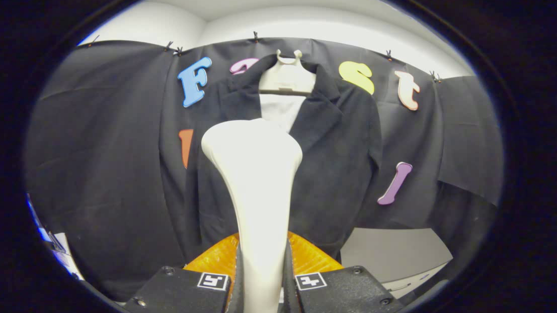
- In terms of distance from the camera, does the garment steamer near (x=254, y=185) exceed the pale panel near (x=282, y=109)?
= No.
- Pick the farther one: the surface at (x=303, y=242) or the dark jacket near (x=342, y=150).
= dark jacket near (x=342, y=150)
- What's the depth of the surface at (x=295, y=223) in this frame? I need it in cm.
= 29.5
- Would you say the surface at (x=187, y=134) or the surface at (x=372, y=249) is farther from the camera?
= surface at (x=187, y=134)
- Is it the surface at (x=388, y=137) or the surface at (x=364, y=181) that's closer to the camera?
= surface at (x=364, y=181)
